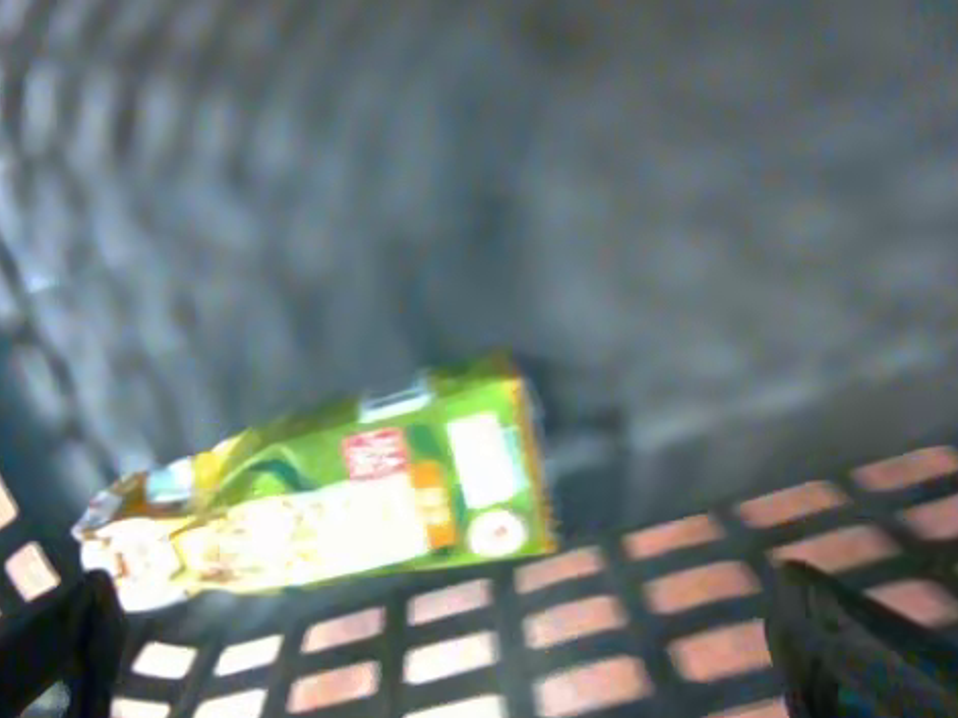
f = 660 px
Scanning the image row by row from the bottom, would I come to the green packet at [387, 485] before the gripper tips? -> No.
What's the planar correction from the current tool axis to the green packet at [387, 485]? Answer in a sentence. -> In the end effector's frame, pointing the fingers straight at the green packet at [387, 485] calls for a shift of 0.016 metres to the left and 0.031 metres down.
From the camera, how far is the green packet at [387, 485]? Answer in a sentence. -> Judging by eye, the green packet is 0.173 metres from the camera.
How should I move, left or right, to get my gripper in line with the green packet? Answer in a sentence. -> To reach the green packet, the hand has to go left.
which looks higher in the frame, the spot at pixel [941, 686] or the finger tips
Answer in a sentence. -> The finger tips are higher in the frame.
